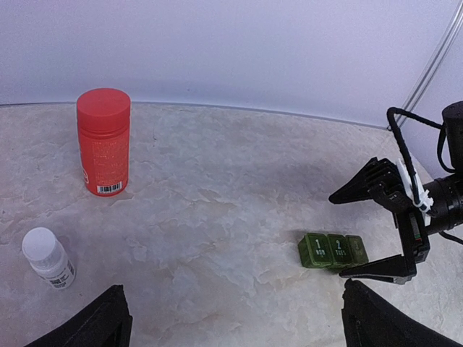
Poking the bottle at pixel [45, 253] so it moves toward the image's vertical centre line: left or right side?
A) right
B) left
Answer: B)
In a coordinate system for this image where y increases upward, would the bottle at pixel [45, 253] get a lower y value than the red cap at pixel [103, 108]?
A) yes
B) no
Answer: A)
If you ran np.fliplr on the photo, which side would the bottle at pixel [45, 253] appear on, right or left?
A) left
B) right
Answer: B)
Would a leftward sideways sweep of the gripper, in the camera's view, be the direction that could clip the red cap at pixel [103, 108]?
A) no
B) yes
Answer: B)
